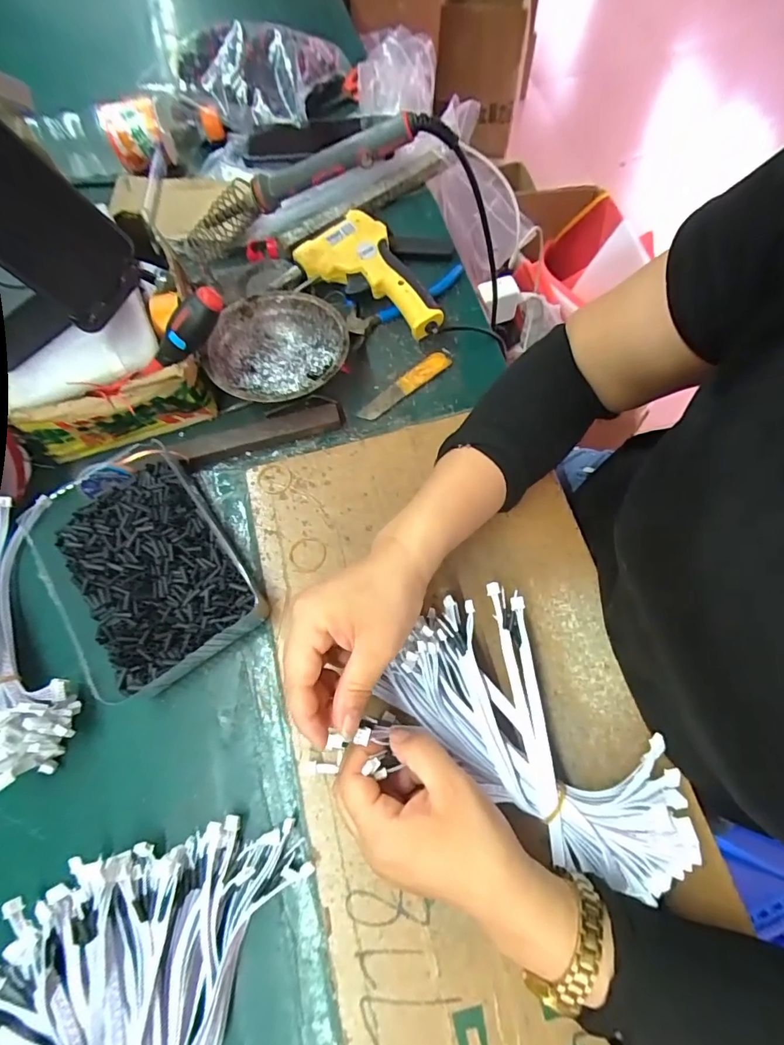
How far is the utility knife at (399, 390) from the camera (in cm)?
43.5
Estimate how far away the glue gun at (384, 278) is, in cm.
45.5
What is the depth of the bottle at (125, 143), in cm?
53.6
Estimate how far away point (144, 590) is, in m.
0.358
